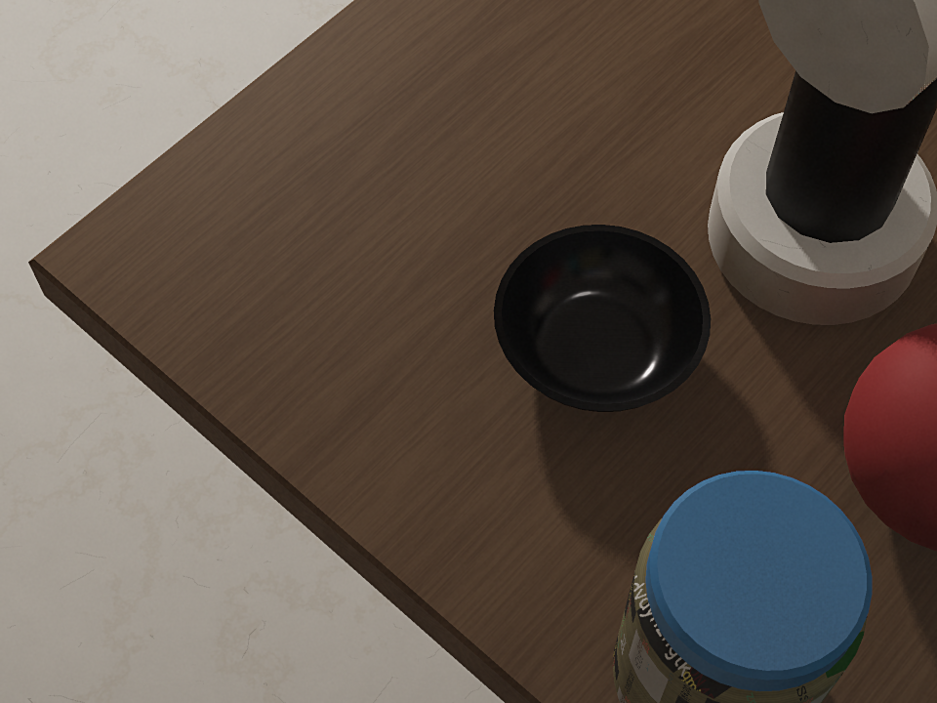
Question: Quick one: depth of the jar at pixel 744,597 in cm? Number only.
Answer: 42.0

Question: What is the Euclidean distance between the spot at 668,646 and the jar at pixel 744,597 in cm? Number only.
Answer: 2.8

Question: Where along the depth axis is the bowl at pixel 602,317, counting from the camera in cm? Number only.
Answer: 57.9

Question: How far is the spot at 641,637 from me, looking through this camera in cm? Number only.
Answer: 44.1

